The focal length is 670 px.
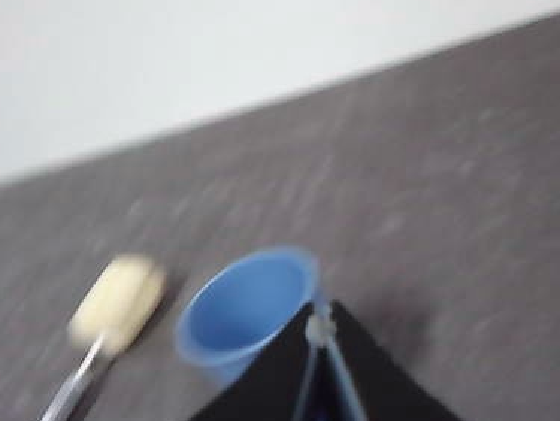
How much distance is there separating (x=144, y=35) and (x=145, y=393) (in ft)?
1.65

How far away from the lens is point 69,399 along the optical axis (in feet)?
1.80

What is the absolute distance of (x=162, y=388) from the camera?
0.52m

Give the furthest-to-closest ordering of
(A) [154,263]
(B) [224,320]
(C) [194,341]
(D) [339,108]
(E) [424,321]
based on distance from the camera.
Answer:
(D) [339,108] > (A) [154,263] > (E) [424,321] > (B) [224,320] > (C) [194,341]

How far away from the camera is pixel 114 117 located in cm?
96.1

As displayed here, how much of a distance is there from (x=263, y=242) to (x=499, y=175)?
8.57 inches

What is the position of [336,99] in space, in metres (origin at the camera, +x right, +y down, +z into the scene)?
(0.068, -0.133, 0.795)

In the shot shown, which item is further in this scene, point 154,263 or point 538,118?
point 154,263

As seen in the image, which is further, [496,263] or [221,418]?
[496,263]

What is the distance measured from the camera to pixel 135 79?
91.3 cm

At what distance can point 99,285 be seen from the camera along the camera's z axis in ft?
1.96

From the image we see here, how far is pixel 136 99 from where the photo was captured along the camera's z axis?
933 mm

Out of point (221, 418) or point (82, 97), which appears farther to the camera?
point (82, 97)

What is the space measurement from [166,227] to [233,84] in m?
0.25

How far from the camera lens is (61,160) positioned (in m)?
1.03

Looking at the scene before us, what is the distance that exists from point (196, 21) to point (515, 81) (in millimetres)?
400

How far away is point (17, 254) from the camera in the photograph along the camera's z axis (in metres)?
0.84

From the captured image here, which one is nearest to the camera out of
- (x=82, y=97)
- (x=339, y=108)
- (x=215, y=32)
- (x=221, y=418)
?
(x=221, y=418)

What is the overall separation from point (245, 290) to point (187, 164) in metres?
0.45

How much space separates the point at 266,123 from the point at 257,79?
0.07 metres

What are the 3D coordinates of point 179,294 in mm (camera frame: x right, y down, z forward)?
(-89, 76, 613)

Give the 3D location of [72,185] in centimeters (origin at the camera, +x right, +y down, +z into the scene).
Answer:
(-28.6, -3.5, 95.4)

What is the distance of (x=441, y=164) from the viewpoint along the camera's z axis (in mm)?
585
